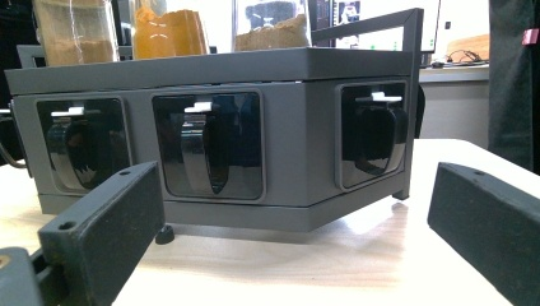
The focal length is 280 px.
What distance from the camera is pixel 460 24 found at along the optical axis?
213.9cm

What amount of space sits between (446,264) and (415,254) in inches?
0.81

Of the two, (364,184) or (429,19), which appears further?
(429,19)

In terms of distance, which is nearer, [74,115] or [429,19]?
[74,115]

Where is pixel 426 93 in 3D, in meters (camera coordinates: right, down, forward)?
(0.866, -0.329, 1.530)

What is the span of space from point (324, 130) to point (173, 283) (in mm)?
153

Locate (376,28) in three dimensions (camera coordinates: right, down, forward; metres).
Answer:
(0.103, -0.120, 0.267)

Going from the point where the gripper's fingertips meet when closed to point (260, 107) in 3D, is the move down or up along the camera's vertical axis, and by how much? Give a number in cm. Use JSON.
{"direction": "up", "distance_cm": 3.8}

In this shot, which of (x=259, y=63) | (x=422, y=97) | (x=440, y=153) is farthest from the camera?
(x=422, y=97)

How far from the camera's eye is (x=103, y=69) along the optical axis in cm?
22.4

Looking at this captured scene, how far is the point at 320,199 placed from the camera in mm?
210

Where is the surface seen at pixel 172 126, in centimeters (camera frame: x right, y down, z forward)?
(-7.3, -2.0, 21.0)

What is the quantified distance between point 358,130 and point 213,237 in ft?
0.512

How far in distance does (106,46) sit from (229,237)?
21.6 cm

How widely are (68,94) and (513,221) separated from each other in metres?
0.292

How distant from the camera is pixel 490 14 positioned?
46.44 inches

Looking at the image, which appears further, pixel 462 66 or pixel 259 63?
pixel 462 66

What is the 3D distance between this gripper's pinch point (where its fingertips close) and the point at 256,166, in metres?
0.092

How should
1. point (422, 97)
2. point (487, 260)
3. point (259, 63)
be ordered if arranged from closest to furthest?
point (487, 260)
point (259, 63)
point (422, 97)

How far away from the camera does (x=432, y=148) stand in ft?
1.605

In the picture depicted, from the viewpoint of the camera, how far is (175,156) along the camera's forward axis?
0.216 m

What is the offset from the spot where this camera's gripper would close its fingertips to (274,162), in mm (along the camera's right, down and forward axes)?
(-5, 0, 88)

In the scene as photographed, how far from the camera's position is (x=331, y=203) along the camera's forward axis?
0.710 feet

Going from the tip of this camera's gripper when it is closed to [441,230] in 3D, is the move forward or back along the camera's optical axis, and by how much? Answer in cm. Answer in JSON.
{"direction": "back", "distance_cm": 2.3}

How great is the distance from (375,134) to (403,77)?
0.206 feet

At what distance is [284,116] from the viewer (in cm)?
19.0

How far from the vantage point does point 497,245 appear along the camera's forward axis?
0.071 metres
